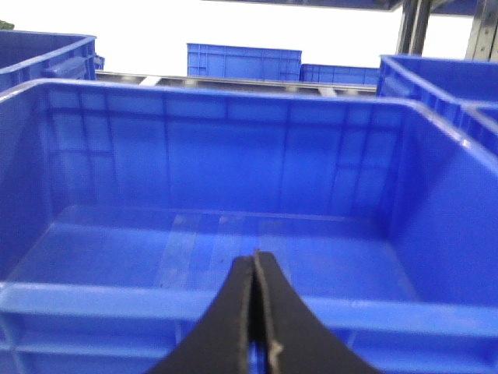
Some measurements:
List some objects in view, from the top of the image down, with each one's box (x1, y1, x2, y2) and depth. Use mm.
1. blue plastic bin: [0, 30, 96, 91], 698 mm
2. blue plastic bin: [188, 44, 302, 81], 1291 mm
3. blue plastic bin: [377, 55, 498, 124], 705 mm
4. blue plastic bin: [300, 64, 380, 86], 1549 mm
5. blue plastic bin: [0, 79, 498, 374], 471 mm

